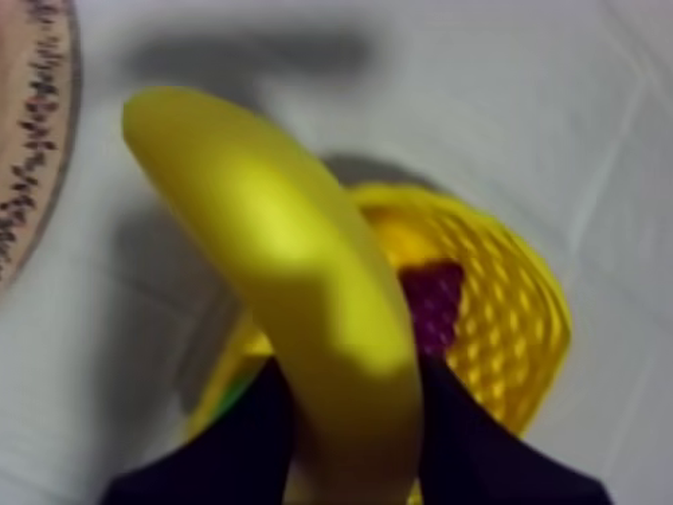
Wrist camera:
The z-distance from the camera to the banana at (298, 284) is 10.0 cm.
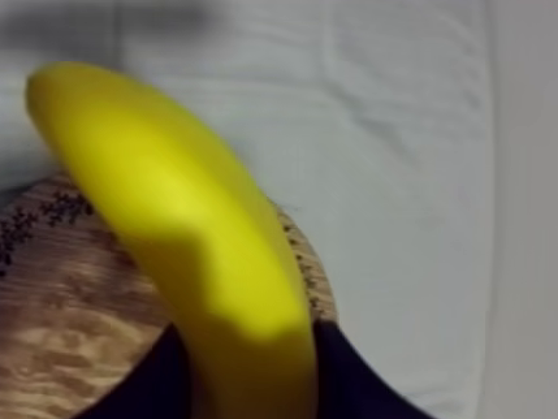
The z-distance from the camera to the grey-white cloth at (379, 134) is 41.5 cm.
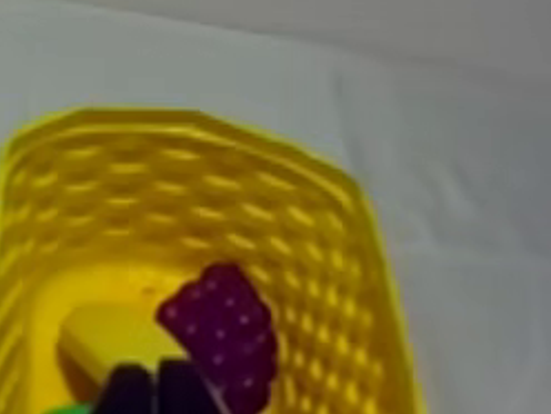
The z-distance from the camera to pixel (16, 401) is 36.8 cm.
